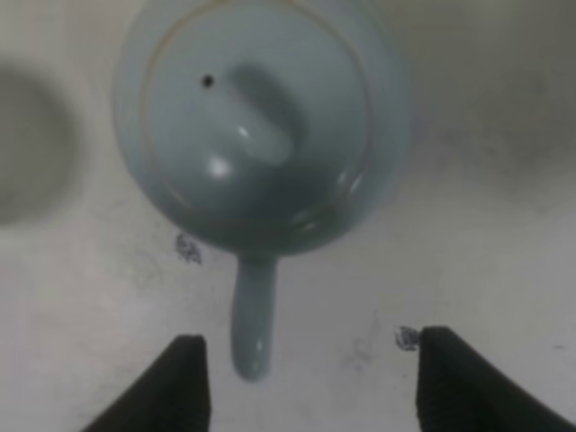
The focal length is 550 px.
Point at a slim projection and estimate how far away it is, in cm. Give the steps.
Location: (252, 316)
Edges: (230, 316), (272, 319)
Span in pixels = √((272 - 230)² + (319 - 316)²) = 42 px
Real span ≈ 1.6 cm
Distance from the camera = focal length · real span / span in pixels = 550 · 1.6 / 42 = 21.0 cm
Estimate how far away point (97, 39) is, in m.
0.179
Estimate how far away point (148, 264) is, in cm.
19.8
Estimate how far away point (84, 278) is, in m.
0.201
